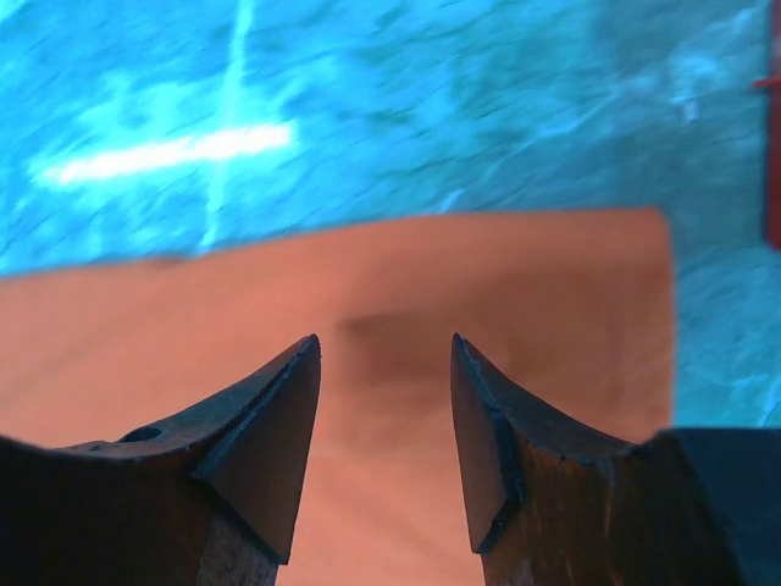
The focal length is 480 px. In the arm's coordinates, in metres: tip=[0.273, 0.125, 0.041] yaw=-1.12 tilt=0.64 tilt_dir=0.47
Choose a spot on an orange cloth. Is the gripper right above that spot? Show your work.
Orange cloth: pixel (110, 348)
Going straight down, the gripper lands at: (388, 318)
Error right in the image ~ -0.106 m
Error up in the image ~ -0.011 m
Image right, in the arm's axes = (cos(yaw), sin(yaw)) = (cos(-1.12), sin(-1.12)) = (0.436, -0.900)
Image up, in the arm's axes = (-sin(yaw), cos(yaw)) = (0.900, 0.436)
Move = error right * image right + error up * image up = -0.106 * (0.436, -0.900) + (-0.011) * (0.900, 0.436) = (-0.056, 0.091) m
Goal = tip + move = (0.273, 0.125) + (-0.056, 0.091) = (0.217, 0.216) m
Distance to move = sqrt((-0.056)**2 + 0.091**2) = 0.107 m
Lined up (within 0.02 m)? 0.107 >= 0.02, so no
